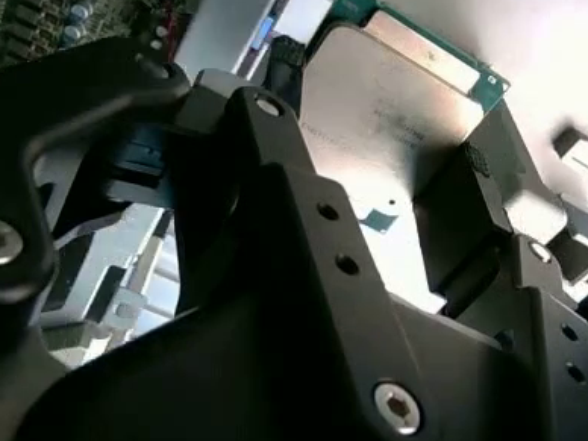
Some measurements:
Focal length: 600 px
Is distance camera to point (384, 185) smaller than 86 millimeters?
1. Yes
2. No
2. No
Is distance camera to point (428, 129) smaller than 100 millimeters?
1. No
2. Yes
1. No
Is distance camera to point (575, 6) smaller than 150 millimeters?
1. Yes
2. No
2. No
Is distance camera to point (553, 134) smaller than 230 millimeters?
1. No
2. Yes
1. No
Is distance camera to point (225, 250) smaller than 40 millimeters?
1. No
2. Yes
1. No
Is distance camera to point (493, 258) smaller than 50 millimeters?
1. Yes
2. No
2. No
